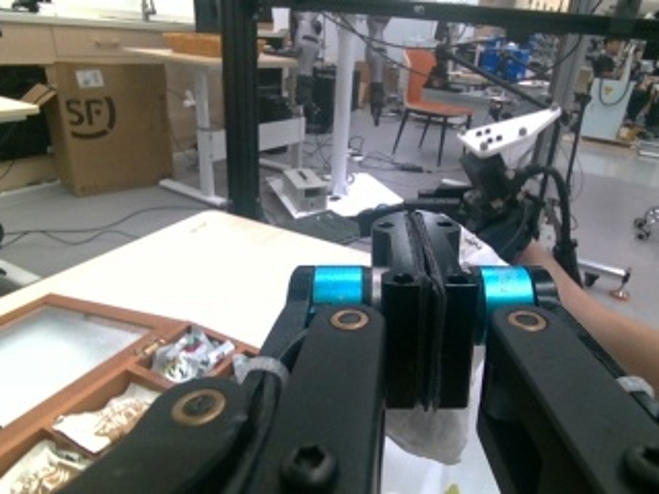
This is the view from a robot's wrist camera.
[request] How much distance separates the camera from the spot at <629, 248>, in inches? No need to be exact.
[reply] Roughly 89in from the viewpoint.
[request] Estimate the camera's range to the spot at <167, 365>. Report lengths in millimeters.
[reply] About 367mm from the camera.
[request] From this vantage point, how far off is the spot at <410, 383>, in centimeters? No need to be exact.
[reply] It's roughly 9cm from the lens.
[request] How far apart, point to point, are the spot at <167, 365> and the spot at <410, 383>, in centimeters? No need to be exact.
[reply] 32cm
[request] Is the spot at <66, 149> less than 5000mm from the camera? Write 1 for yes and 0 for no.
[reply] 1
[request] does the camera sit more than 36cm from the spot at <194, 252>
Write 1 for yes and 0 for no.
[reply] 1
